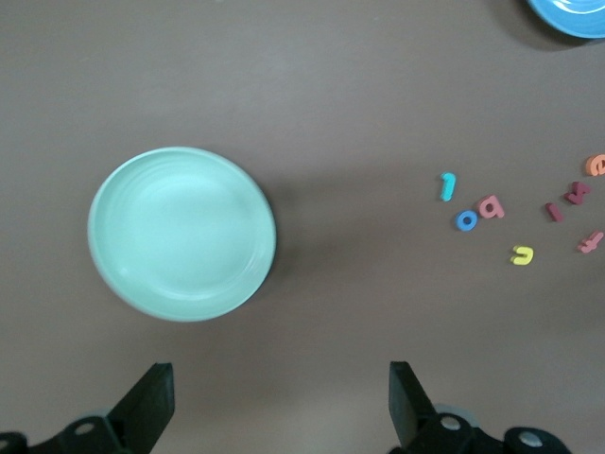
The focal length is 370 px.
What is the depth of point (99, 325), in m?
0.445
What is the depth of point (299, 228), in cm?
43.5
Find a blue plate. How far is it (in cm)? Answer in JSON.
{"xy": [181, 224], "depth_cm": 41.6}
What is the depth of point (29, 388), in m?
0.458
